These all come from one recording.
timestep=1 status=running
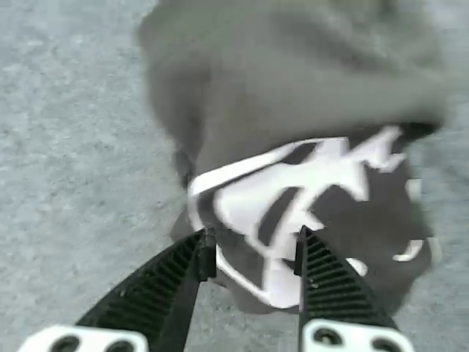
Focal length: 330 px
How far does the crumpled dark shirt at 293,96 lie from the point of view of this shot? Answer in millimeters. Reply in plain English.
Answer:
Close to 155 mm.
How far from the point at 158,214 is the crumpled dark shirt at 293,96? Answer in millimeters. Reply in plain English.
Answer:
Somewhere around 95 mm.
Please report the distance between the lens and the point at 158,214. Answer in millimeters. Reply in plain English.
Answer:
The camera is 184 mm from the point at 158,214.
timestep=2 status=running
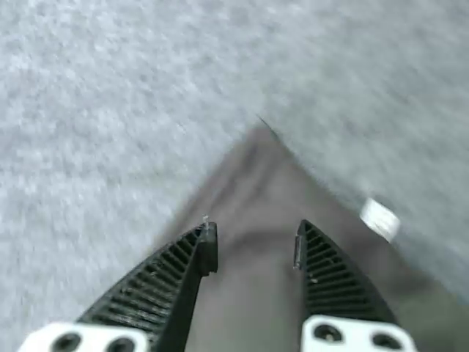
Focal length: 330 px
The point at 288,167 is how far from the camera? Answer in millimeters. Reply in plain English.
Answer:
Roughly 164 mm from the viewpoint.
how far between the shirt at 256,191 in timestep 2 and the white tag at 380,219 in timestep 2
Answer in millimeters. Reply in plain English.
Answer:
That's roughly 64 mm.
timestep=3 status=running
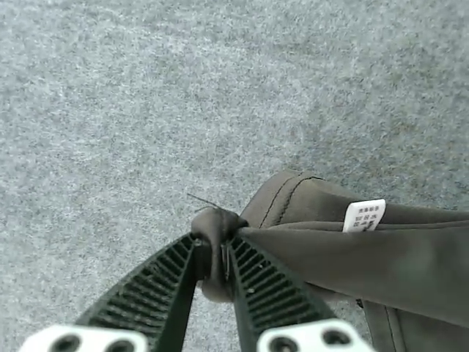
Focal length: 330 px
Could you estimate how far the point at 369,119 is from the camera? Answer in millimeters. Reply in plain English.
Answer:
Roughly 186 mm from the viewpoint.
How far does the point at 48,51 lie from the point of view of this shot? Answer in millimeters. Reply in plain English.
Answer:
The camera is 206 mm from the point at 48,51.
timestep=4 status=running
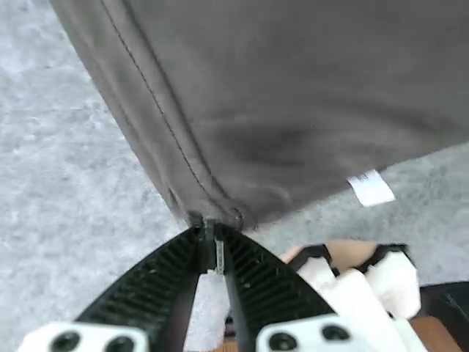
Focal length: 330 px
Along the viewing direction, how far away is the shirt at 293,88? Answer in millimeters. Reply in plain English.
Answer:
Somewhere near 130 mm.
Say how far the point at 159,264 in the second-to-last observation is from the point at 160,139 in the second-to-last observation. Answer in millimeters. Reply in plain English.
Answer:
Roughly 116 mm in a straight line.
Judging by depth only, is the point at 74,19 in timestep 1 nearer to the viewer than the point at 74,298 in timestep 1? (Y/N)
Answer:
Y.
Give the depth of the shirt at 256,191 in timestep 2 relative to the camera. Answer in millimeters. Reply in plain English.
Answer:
The depth is 169 mm.
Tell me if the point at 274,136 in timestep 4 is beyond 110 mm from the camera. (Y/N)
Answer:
Y.
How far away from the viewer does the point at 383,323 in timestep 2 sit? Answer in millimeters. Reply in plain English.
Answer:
Roughly 78 mm.
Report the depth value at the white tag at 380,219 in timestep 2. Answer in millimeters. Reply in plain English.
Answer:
Depth: 169 mm.
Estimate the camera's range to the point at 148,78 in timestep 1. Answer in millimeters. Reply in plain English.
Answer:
That's 166 mm.
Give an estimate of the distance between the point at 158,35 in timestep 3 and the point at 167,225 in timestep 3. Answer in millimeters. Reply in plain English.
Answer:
Roughly 115 mm.
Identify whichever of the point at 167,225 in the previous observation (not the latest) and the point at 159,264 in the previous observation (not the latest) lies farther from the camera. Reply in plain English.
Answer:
Farther: the point at 167,225 in the previous observation (not the latest)
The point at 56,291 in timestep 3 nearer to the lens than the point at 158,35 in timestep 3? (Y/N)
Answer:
N.
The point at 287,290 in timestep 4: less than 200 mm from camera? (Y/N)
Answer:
Y.
